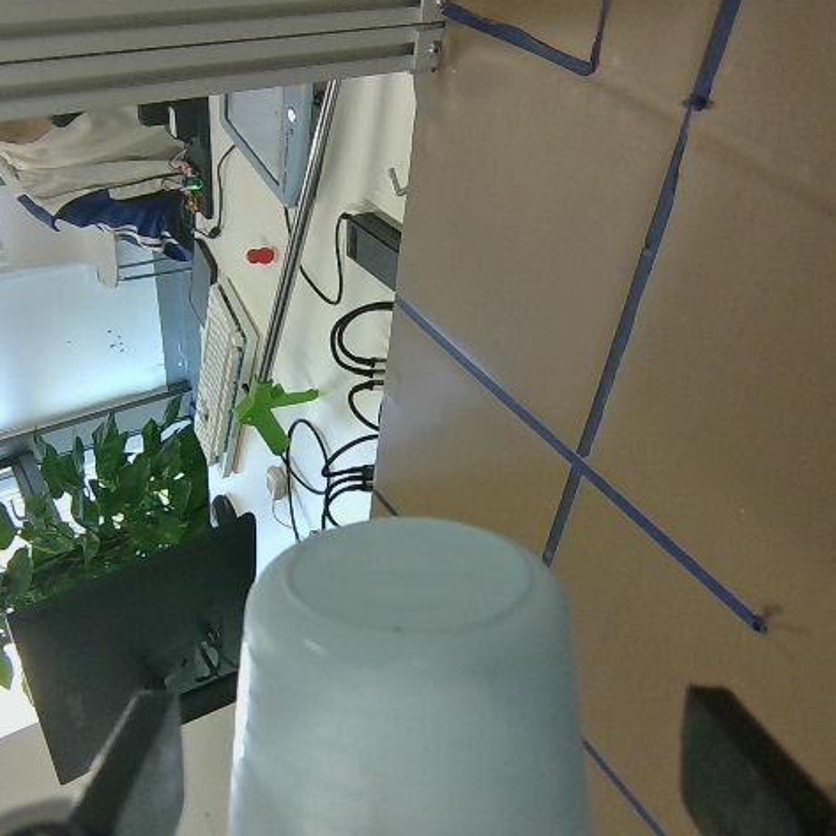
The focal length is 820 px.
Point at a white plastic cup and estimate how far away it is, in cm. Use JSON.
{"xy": [407, 704], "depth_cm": 13.3}
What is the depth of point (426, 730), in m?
0.13
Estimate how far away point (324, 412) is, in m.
1.11
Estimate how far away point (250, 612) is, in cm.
15.0
